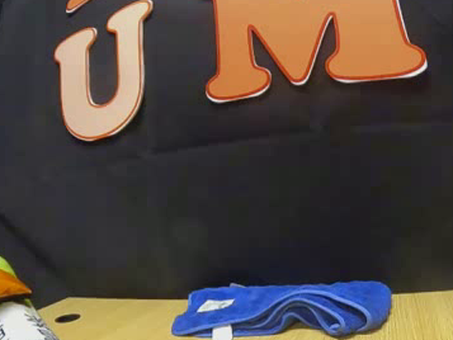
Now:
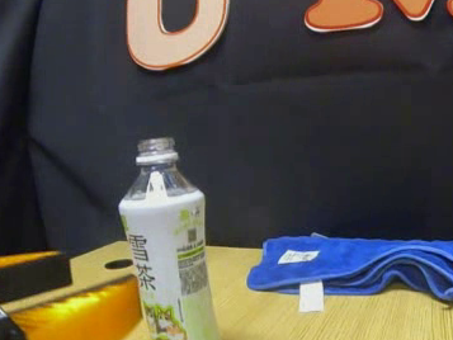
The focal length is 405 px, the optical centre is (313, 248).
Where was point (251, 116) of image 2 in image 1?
[168, 181]
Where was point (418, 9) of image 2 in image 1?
[300, 73]
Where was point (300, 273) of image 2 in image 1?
[213, 319]
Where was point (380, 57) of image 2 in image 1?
[272, 120]
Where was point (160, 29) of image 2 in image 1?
[89, 101]
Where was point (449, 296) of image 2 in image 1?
[336, 331]
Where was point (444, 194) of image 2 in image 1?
[338, 240]
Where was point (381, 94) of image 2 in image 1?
[274, 155]
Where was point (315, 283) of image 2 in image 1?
[225, 327]
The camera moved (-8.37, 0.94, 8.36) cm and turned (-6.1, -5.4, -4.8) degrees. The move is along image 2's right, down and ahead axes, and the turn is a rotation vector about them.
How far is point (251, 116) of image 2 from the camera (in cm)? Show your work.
In image 1: (168, 181)
Lens distortion: too large to triangulate
Estimated depth: about 61.9 cm
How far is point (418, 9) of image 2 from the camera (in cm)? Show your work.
In image 1: (300, 73)
Lens distortion: too large to triangulate
Estimated depth: about 46.3 cm
